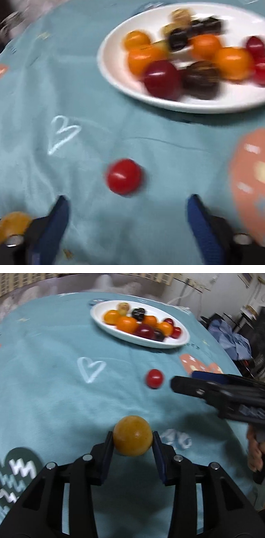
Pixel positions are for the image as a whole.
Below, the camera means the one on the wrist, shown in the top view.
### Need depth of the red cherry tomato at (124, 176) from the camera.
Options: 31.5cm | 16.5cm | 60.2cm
16.5cm

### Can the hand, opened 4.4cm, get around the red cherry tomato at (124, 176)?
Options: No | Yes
Yes

